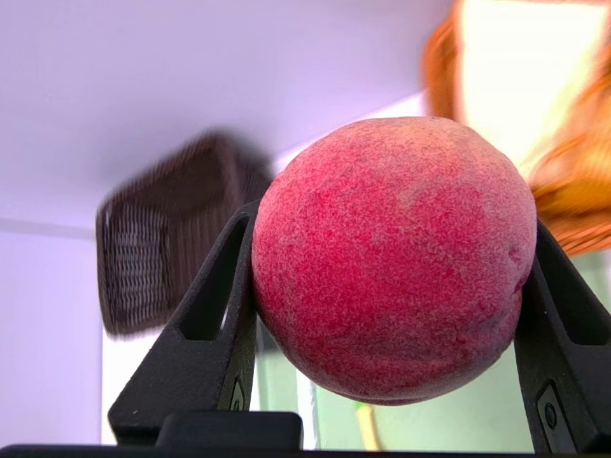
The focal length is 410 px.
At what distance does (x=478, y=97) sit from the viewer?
27.1cm

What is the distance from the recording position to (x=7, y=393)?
69.2 cm

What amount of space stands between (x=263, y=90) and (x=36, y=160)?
0.310 m

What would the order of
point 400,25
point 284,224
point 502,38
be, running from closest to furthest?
point 284,224, point 502,38, point 400,25

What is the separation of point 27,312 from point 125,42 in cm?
59.4

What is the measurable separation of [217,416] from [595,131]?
0.830 ft

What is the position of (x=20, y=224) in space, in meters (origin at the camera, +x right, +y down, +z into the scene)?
(-0.491, -0.007, 0.757)

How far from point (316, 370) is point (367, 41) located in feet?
1.038

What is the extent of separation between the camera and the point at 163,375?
2.92 inches

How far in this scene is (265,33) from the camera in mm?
327

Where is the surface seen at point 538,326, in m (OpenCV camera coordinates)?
(0.050, 0.021, 0.084)

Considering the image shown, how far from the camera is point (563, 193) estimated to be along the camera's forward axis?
0.791 ft

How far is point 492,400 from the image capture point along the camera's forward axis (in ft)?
1.097

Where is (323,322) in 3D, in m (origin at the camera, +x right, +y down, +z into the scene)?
(0.004, 0.019, 0.081)

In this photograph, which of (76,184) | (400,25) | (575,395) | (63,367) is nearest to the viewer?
(575,395)

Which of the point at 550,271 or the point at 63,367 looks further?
the point at 63,367

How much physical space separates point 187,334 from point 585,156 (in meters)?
0.243

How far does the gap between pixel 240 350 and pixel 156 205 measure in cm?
57.2

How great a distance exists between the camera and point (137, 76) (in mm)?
373

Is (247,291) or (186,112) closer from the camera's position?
(247,291)

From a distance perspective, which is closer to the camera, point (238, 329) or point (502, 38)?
point (238, 329)

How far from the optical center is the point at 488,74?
26.6 cm

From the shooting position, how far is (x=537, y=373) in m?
0.083
